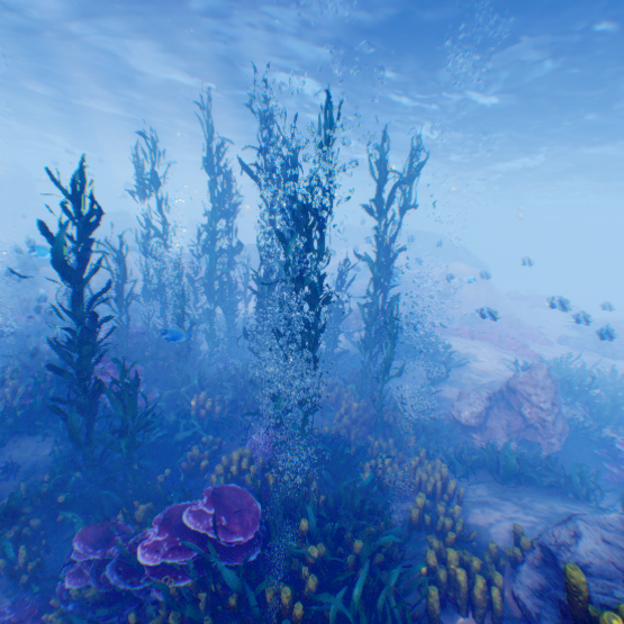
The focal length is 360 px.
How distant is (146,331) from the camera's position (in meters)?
13.2

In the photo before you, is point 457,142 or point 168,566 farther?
point 457,142

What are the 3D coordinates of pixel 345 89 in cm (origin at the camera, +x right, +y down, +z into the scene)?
(166, -1134, 1876)

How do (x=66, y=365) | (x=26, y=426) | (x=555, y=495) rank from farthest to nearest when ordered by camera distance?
(x=66, y=365) > (x=555, y=495) > (x=26, y=426)

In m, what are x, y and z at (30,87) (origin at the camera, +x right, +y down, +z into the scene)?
(-17.28, -13.75, 21.44)

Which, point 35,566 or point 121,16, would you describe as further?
point 121,16

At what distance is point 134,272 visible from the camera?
19.6m

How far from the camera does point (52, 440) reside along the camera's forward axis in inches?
307

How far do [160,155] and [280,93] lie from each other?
38.4ft

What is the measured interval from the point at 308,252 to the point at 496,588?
5.38 meters

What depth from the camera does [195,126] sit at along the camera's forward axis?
27756 millimetres

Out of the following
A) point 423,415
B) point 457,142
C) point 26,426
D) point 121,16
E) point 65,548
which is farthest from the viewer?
point 457,142

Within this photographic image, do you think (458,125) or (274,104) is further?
(458,125)

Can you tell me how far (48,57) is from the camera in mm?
17208

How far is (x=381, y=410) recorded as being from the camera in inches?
381

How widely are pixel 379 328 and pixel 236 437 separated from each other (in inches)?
201

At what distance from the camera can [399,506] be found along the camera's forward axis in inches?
285

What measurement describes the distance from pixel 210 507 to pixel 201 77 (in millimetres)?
20288

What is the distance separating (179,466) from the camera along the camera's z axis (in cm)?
801

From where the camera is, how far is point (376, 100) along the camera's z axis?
65.7 ft

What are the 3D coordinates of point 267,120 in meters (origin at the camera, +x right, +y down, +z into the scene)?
(-1.04, -4.28, 8.15)

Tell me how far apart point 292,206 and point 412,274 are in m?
21.7

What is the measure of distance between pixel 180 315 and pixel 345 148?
1050 inches
